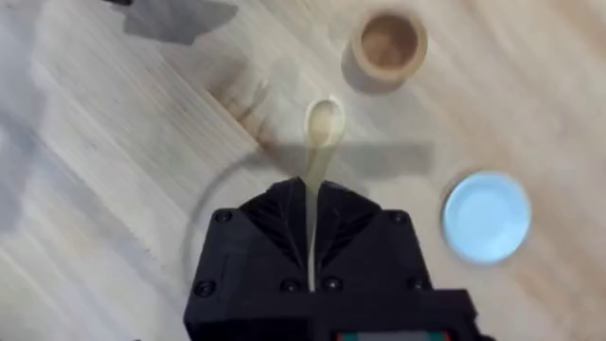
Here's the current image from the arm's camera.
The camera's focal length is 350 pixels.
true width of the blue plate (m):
0.084
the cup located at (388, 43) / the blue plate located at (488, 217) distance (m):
0.184
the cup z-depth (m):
0.292
